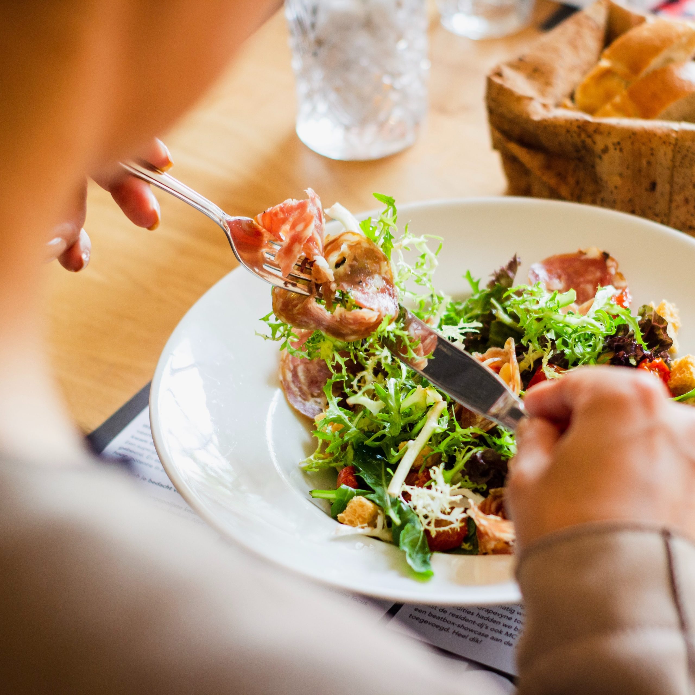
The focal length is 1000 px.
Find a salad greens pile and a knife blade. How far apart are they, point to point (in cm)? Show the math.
Salad greens pile: pixel (410, 400), depth ≈ 49.4 cm
Knife blade: pixel (458, 374), depth ≈ 46.4 cm
Offset in the image plane ≈ 2.5 cm
Depth offset = 49.4 - 46.4 = 3.0 cm
Distance = √(offset in the image plane² + depth offset²) = √(2.5² + 3.0²) = 3.9 cm
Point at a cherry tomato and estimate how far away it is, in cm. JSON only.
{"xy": [446, 538], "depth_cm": 45.0}
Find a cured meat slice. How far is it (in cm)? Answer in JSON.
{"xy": [350, 280], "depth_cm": 47.0}
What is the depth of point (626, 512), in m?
0.323
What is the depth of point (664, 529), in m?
0.319
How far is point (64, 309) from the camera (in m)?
0.647
